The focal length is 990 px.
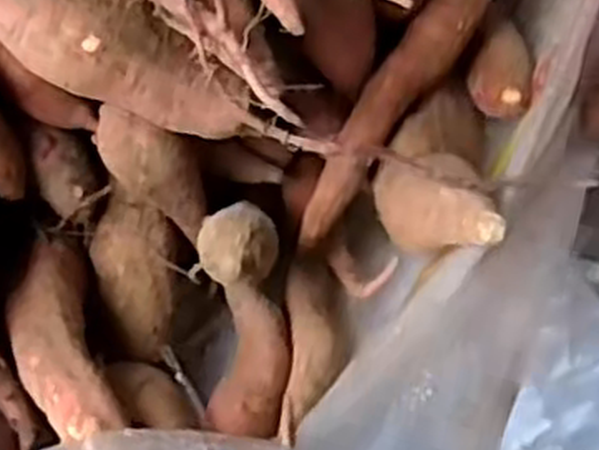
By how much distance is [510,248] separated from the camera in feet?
1.493

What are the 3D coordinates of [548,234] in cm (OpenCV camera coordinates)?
(11.3, 0.3, 48.0)

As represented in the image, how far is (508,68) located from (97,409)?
0.862 ft

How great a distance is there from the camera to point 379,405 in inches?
15.22

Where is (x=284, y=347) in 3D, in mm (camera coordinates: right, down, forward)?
(-8, 52, 438)

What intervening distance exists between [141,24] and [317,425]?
0.172 meters

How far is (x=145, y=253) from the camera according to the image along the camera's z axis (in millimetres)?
450

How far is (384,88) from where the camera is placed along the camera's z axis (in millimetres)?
471

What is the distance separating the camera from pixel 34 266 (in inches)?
17.05

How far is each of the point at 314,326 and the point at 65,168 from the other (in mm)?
131

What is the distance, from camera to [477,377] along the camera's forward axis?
40.7 centimetres

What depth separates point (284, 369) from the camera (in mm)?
431

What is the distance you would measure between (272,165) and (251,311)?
7.4cm

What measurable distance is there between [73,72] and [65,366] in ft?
0.380

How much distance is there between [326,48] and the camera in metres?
0.460

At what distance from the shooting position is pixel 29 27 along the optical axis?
37.8 cm

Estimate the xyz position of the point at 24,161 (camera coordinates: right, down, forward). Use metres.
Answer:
(-0.124, -0.028, 0.432)
